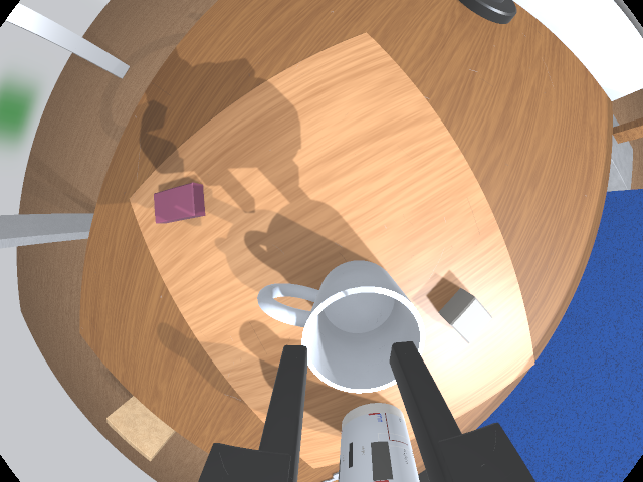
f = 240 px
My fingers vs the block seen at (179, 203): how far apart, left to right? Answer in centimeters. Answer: Should be 13.7 centimeters left.
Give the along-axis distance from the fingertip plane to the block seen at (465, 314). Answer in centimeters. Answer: 6.5 centimeters more.
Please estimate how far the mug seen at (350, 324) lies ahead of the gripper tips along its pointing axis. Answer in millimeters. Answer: Around 97 millimeters forward.
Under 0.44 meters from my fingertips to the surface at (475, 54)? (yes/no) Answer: Yes
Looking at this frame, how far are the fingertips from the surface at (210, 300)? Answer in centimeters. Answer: Roughly 16.9 centimeters.
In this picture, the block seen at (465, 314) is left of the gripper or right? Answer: Right, I think.
